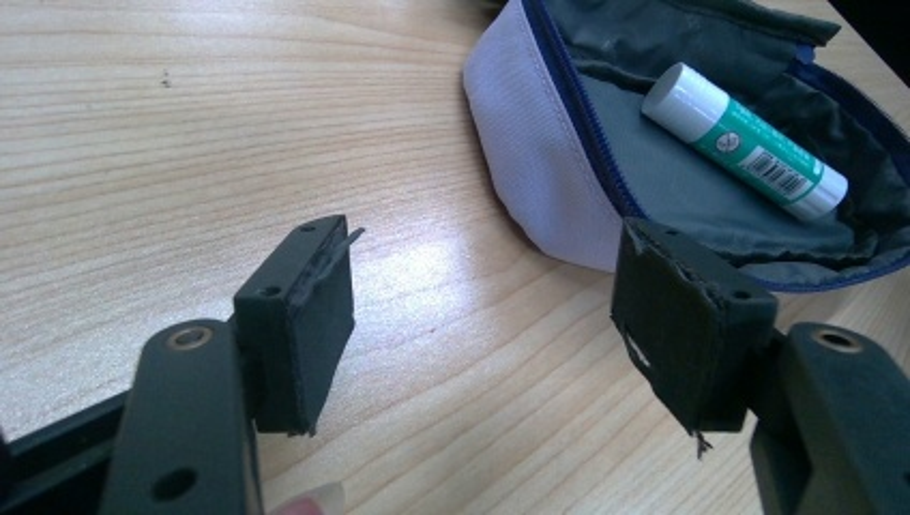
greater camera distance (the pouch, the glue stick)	The glue stick
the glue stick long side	9.8 centimetres
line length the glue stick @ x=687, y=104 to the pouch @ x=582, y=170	10.6 centimetres
